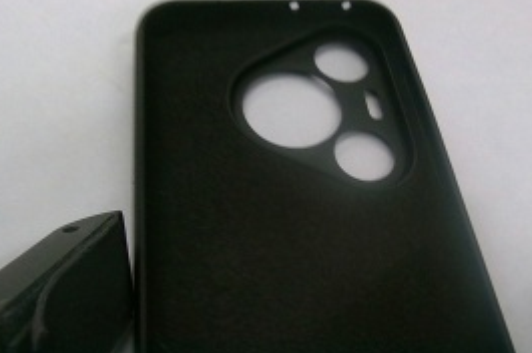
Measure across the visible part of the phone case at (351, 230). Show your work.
True size ≈ 8.6 cm
Endpoints: (137, 230), (470, 230)
Apparent size = 470 - 137 = 333 px
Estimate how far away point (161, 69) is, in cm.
12.8
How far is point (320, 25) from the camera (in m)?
0.141
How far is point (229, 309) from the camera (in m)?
0.100
